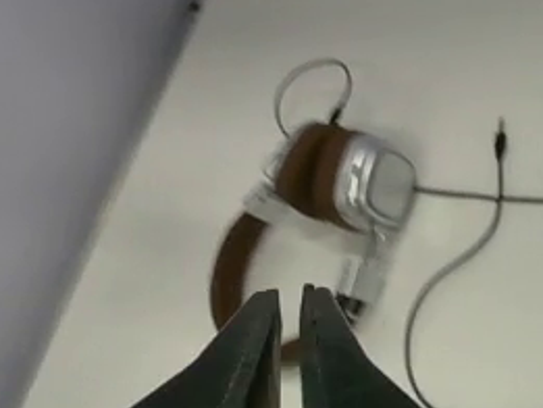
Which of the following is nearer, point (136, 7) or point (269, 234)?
point (269, 234)

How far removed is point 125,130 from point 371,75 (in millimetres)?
354

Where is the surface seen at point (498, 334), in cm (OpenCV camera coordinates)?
(14.7, 8.4, 52.6)

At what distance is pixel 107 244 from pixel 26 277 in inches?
4.19

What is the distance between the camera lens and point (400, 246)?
0.609 m

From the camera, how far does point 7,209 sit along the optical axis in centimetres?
87.2

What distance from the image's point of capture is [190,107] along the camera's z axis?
86.7 centimetres

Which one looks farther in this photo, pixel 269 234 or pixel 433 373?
pixel 269 234

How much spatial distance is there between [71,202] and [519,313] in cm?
55.5

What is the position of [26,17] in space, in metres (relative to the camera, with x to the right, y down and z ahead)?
(-0.253, -0.193, 0.865)

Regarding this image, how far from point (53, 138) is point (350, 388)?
2.771 ft

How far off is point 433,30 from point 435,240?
0.650ft

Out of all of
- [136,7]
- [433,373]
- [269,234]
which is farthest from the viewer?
[136,7]

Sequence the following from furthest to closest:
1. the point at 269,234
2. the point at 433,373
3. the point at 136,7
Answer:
the point at 136,7 → the point at 269,234 → the point at 433,373

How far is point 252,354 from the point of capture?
0.110 meters

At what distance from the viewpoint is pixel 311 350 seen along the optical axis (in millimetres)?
110

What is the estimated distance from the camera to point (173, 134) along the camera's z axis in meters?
0.865

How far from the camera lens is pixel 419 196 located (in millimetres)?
618

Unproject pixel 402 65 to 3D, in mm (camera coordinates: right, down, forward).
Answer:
(112, -117, 691)

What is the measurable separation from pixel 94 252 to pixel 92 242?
14mm

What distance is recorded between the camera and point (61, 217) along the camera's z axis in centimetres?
91.3

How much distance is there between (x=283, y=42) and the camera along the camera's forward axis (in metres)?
0.812
